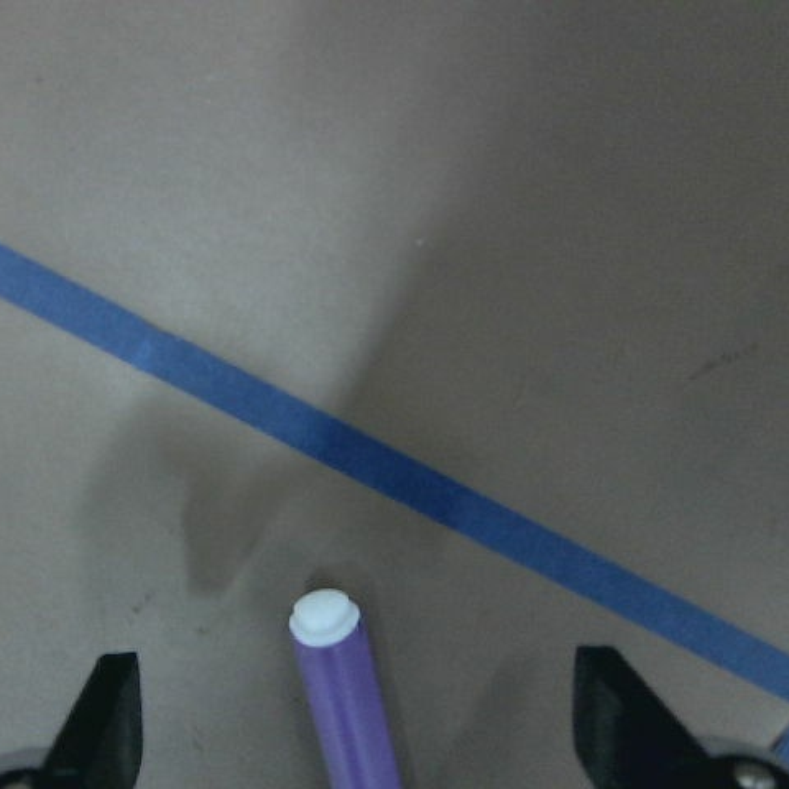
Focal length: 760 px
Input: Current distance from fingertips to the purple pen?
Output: About 0.009m.
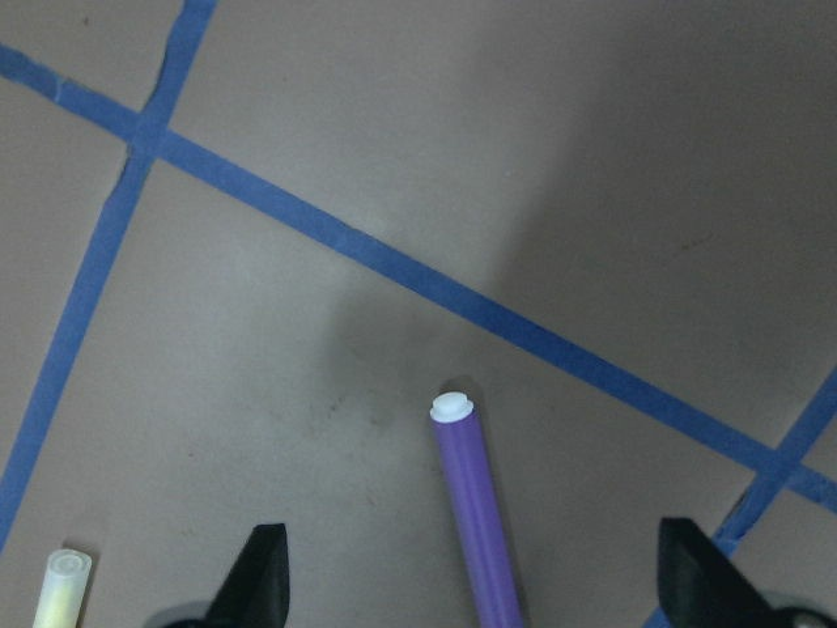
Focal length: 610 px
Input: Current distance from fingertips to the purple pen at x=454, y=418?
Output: About 0.047m.
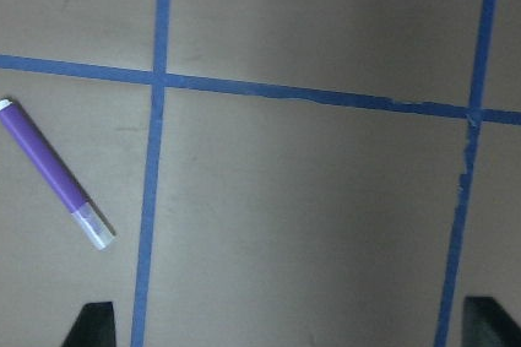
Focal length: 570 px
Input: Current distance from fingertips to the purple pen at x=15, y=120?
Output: About 0.321m.
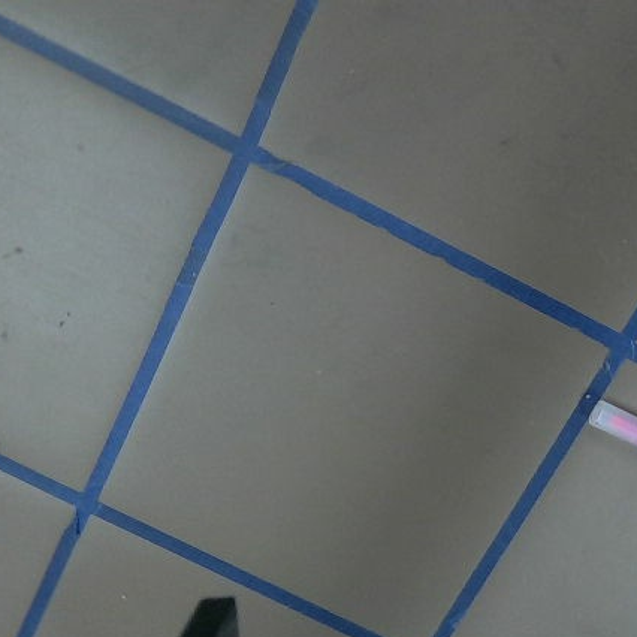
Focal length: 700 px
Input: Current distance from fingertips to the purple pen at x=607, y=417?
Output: About 0.266m.
